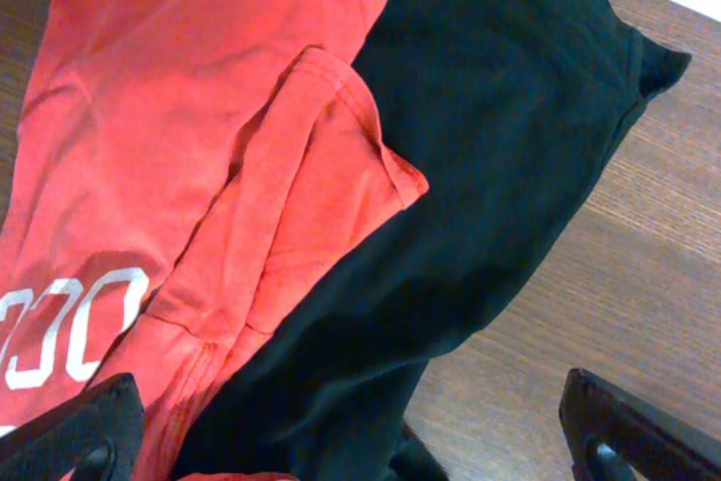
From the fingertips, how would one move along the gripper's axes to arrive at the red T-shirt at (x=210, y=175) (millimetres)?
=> left: 69 millimetres, then up: 9 millimetres, then forward: 131 millimetres
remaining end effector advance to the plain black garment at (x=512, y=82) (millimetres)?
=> 188 millimetres
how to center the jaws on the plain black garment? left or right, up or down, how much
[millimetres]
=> right: 89 millimetres, then up: 46 millimetres
